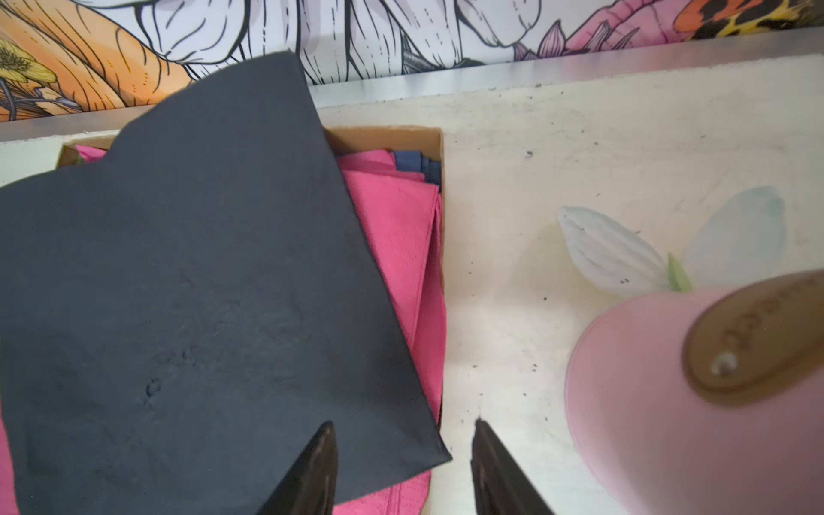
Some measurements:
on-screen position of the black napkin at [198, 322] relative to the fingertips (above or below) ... above
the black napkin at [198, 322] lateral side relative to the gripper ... left
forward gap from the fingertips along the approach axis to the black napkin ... 4.9 cm
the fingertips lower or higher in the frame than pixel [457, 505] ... higher
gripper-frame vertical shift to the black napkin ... 0.5 cm up
